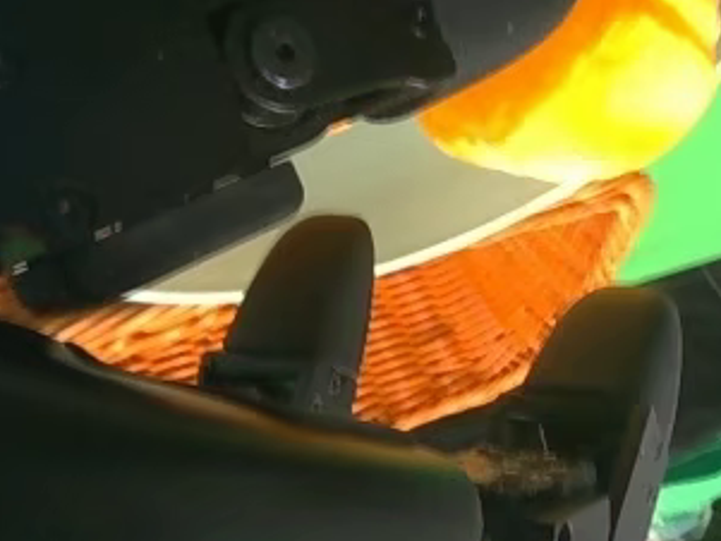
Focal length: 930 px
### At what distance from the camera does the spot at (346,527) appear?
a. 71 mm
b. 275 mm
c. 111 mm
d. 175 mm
a

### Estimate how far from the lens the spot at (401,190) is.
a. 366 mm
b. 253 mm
b

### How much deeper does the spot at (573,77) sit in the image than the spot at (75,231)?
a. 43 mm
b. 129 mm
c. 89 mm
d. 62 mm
c

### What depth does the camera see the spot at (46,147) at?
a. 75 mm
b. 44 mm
a

